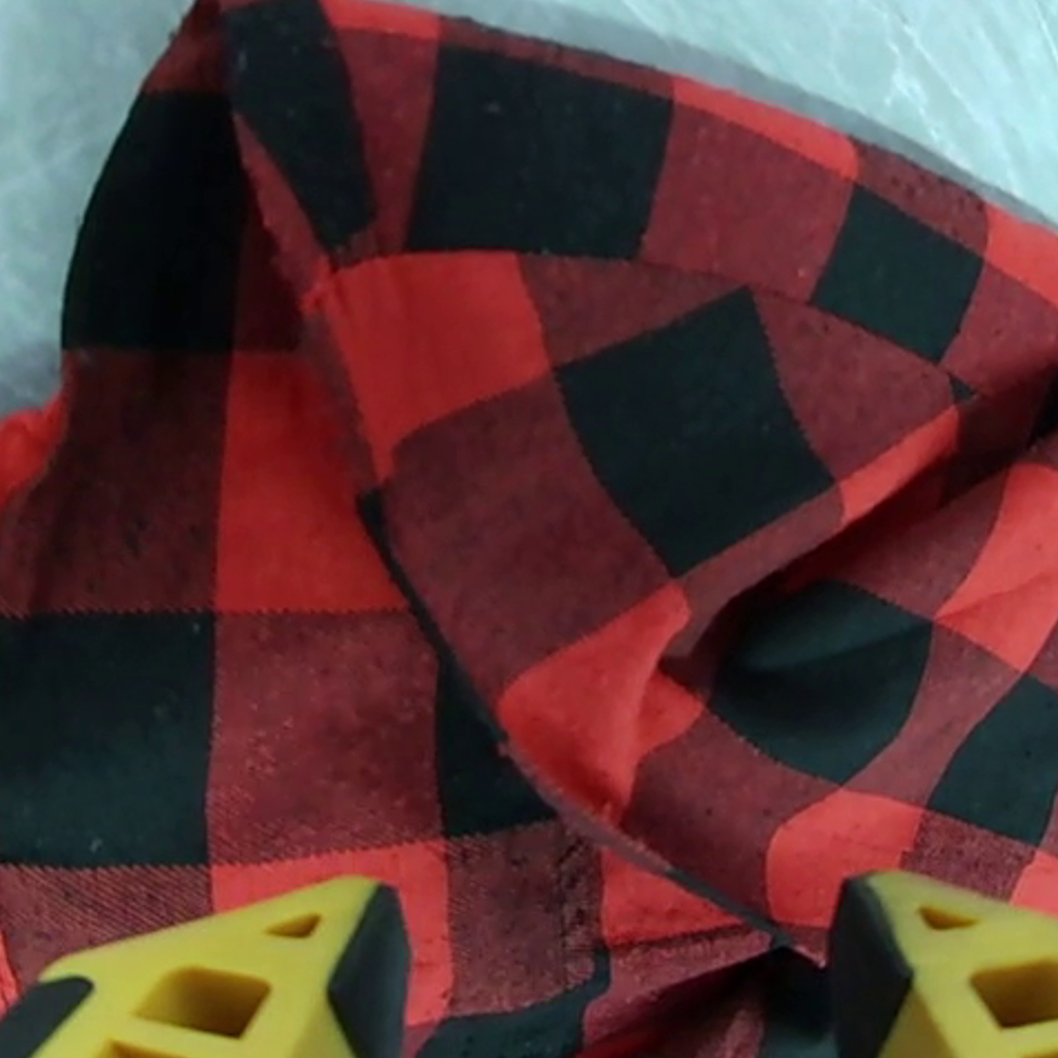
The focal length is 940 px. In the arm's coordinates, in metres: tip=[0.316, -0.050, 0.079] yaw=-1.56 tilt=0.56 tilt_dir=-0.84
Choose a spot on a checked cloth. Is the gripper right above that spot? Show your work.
Checked cloth: at (648, 493)
Spot straight below the gripper: (492, 740)
Offset right in the image ≈ 0.025 m
Offset up in the image ≈ 0.036 m
Image right, in the arm's axes = (cos(yaw), sin(yaw)) = (cos(-1.56), sin(-1.56)) = (0.011, -1.000)
Image up, in the arm's axes = (-sin(yaw), cos(yaw)) = (1.000, 0.011)
Move = offset right × image right + offset up × image up = 0.025 × (0.011, -1.000) + 0.036 × (1.000, 0.011) = (0.036, -0.025) m
Target = tip + move = (0.316, -0.050) + (0.036, -0.025) = (0.352, -0.075) m
Length of the move = √(0.036² + (-0.025)²) = 0.044 m
Lined up (within 0.02 m)? 0.044 ≥ 0.02, so no
